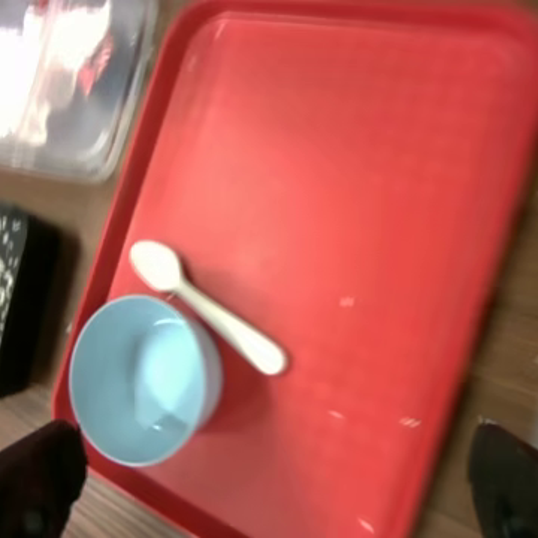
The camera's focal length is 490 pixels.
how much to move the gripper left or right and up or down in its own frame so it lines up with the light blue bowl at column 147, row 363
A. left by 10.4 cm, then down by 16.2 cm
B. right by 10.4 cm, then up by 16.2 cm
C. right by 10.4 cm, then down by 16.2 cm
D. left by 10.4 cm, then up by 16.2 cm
A
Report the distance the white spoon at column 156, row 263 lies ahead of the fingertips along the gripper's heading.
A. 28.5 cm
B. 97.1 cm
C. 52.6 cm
A
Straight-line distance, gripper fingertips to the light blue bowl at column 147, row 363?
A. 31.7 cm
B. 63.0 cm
A
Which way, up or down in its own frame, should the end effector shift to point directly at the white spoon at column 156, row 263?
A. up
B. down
B
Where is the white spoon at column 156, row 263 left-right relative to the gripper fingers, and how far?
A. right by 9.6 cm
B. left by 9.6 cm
B
